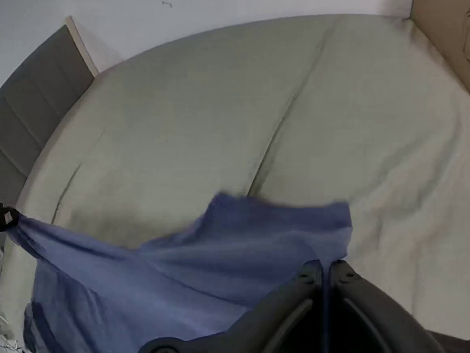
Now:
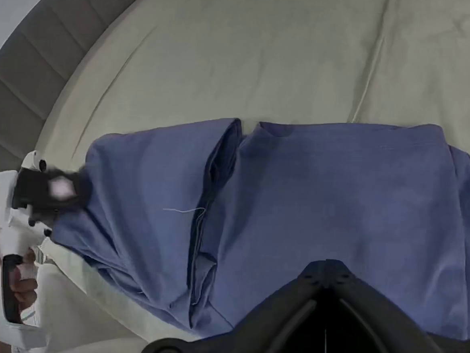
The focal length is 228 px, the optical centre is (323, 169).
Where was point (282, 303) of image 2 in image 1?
on the gripper
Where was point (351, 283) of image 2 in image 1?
on the gripper
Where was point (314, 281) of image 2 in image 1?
on the gripper
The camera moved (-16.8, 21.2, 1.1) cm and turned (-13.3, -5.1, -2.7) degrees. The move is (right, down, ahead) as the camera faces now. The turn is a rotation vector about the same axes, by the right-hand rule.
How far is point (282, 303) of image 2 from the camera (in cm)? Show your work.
Match in image 1: it moves with the camera, so can't triangulate
Estimated depth ≈ 7.2 cm
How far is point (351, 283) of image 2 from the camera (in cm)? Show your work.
Match in image 1: it moves with the camera, so can't triangulate
Estimated depth ≈ 8.1 cm
